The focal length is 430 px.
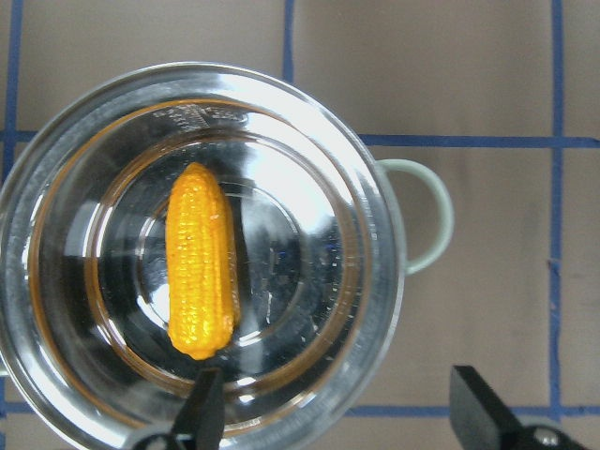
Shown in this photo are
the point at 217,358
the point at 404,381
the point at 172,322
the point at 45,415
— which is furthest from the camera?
the point at 404,381

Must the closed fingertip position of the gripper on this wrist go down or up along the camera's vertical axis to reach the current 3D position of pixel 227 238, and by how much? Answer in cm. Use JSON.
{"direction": "up", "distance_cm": 4.8}

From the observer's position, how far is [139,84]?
257 mm

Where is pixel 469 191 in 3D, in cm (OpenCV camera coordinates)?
(14.5, -2.7, 38.3)

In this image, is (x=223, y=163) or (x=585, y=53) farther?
(x=585, y=53)

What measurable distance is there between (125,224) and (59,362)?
0.358ft

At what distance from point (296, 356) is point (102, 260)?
0.522ft

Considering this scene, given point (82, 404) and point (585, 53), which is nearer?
point (82, 404)

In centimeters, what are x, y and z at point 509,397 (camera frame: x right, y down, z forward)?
(17.8, 15.3, 37.7)

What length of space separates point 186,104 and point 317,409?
198 mm

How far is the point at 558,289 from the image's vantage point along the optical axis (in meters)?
0.38

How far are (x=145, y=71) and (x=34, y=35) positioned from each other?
21.2 centimetres

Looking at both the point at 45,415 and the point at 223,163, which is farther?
the point at 223,163

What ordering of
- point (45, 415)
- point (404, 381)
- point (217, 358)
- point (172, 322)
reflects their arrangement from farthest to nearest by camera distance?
point (404, 381) → point (217, 358) → point (172, 322) → point (45, 415)

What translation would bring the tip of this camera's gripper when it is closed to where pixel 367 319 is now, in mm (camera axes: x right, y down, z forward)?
(25, -4, 89)

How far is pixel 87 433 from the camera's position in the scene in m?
0.24

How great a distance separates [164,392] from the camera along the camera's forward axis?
0.30 m

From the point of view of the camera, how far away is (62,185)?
0.894 ft

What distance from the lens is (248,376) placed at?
0.31 metres

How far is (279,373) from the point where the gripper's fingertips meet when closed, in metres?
0.15

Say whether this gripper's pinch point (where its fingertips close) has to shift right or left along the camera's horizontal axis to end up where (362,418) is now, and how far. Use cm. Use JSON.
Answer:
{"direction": "right", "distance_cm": 3.8}

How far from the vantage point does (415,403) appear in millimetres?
376

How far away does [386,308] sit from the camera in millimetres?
241

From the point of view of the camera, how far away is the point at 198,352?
0.29 meters

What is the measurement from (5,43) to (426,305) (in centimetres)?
44.1

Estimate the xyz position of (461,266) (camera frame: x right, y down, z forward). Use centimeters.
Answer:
(13.7, 3.9, 38.1)

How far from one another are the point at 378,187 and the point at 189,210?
13.1 centimetres
